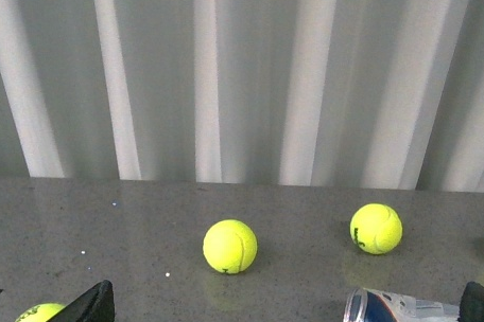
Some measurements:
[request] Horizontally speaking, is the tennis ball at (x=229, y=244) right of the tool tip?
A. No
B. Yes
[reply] A
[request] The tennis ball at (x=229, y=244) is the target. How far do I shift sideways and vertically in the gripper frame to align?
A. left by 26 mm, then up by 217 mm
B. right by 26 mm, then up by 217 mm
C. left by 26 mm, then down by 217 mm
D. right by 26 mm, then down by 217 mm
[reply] C
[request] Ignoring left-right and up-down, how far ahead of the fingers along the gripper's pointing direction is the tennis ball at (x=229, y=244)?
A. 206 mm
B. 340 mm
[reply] B
